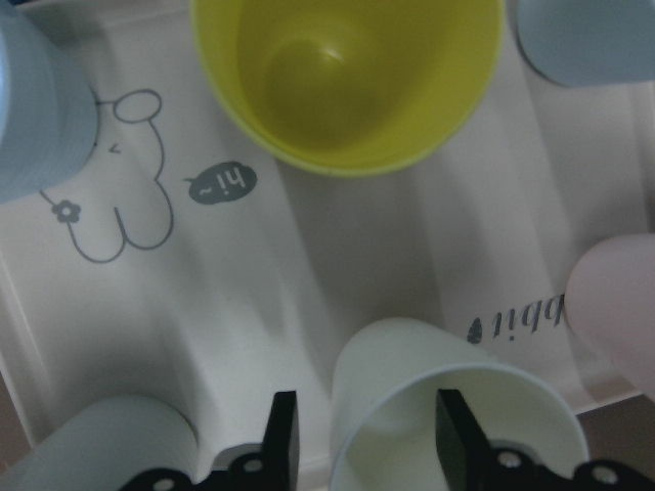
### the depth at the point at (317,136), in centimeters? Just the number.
19.3

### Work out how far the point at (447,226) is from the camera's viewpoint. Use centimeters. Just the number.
20.8

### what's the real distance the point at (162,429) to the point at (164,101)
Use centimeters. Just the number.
12.7

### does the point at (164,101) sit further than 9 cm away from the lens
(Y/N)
Y.

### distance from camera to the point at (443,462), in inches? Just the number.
5.9

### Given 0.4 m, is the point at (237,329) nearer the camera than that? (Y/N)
Y.

